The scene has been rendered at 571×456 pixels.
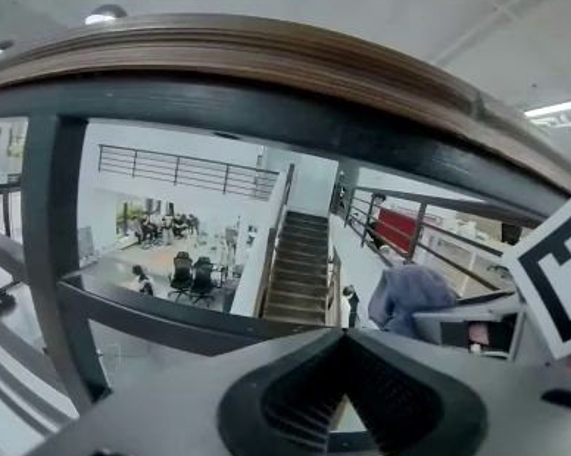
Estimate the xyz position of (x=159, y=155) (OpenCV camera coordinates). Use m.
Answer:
(-3.900, -2.139, 6.470)

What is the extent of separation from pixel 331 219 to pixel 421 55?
4388 millimetres

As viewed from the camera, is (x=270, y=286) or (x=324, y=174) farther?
(x=324, y=174)

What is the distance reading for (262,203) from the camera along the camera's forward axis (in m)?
6.436

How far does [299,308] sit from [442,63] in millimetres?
5397

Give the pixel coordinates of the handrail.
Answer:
[237,62]

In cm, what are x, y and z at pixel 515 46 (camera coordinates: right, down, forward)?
(295.4, -256.6, 141.3)

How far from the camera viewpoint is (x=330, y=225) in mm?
5863

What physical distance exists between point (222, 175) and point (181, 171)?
126.4cm

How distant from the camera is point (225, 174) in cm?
641.3

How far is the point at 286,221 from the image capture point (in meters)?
6.002

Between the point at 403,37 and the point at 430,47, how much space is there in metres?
0.494

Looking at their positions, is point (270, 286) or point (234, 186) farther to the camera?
point (234, 186)

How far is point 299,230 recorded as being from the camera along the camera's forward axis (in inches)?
229.46

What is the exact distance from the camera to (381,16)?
2342 mm

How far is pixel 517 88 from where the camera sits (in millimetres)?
2104

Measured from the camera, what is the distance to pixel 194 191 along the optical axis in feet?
21.398

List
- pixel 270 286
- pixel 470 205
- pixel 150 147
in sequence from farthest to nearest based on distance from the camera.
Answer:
pixel 150 147
pixel 270 286
pixel 470 205
